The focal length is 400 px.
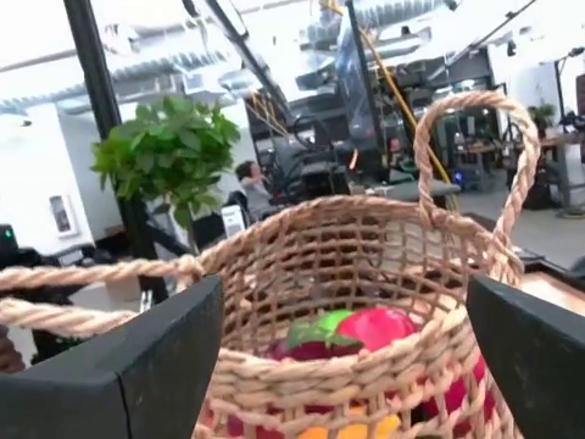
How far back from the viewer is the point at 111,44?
4624 millimetres

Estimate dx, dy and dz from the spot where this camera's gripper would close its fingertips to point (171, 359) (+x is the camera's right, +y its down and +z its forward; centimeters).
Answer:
(-4.0, 0.6, -3.5)

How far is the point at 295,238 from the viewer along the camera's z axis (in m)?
0.435

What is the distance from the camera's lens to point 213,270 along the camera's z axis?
0.361m

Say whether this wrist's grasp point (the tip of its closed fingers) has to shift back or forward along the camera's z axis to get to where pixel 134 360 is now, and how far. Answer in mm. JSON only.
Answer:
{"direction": "back", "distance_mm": 46}

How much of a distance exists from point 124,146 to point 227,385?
48.7 centimetres

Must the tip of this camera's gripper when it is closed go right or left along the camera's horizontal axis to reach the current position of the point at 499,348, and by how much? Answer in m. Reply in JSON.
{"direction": "right", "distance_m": 0.031}

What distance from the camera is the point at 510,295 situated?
0.087 metres

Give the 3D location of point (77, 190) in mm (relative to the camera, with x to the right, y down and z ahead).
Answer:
(-2842, -378, 5372)

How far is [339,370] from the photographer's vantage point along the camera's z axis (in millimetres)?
184

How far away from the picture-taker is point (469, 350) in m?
0.205

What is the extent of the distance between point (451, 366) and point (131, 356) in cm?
18.4

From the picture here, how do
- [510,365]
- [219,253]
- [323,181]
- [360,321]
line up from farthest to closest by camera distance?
1. [323,181]
2. [219,253]
3. [360,321]
4. [510,365]

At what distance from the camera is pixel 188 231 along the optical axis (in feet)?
2.153

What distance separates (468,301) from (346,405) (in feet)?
0.359

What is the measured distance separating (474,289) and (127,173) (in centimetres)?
61.4

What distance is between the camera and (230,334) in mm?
417

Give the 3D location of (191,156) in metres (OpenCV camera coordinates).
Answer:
(-0.145, -0.091, 0.583)

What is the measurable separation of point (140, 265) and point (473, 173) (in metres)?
5.902

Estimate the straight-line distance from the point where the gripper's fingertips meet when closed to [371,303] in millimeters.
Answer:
372

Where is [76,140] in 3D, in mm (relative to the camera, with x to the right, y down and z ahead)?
(-2860, -1041, 5379)

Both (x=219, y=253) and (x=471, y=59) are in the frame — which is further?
(x=471, y=59)

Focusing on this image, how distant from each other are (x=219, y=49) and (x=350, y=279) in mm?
4966

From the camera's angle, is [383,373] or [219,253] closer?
[383,373]

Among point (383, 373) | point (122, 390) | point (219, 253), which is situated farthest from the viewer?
point (219, 253)

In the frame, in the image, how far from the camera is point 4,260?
0.728 m

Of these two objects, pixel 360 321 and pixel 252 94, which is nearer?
pixel 360 321
